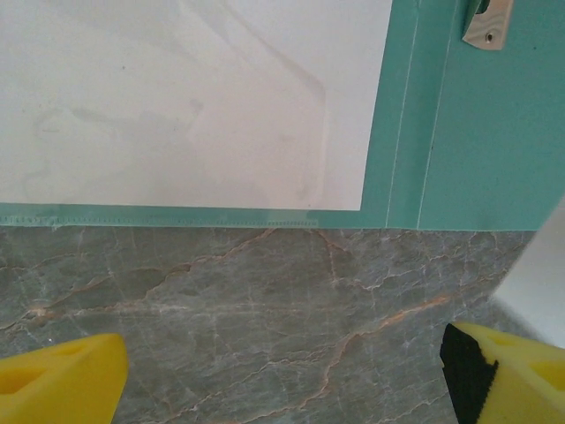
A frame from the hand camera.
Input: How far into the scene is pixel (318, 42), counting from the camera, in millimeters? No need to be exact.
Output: 164
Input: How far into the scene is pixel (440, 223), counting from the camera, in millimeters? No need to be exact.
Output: 212
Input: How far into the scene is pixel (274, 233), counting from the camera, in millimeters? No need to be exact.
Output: 186
